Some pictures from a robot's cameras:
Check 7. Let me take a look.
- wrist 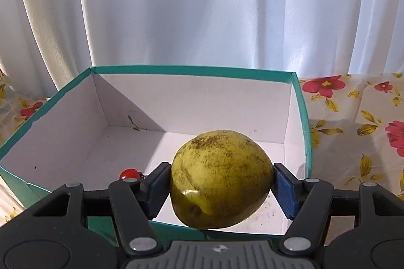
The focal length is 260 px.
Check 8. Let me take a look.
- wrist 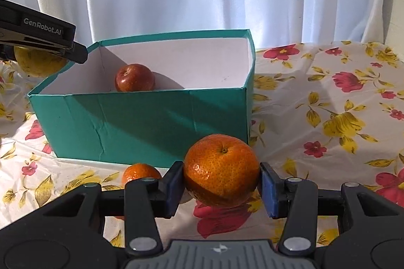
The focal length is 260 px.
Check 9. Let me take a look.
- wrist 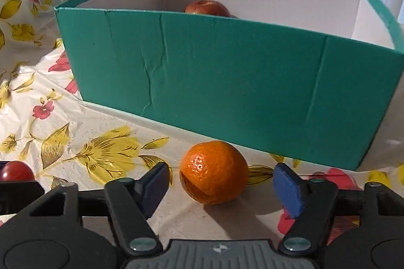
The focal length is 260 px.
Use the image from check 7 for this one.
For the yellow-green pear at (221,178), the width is five centimetres.
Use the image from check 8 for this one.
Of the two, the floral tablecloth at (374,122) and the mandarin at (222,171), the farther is the floral tablecloth.
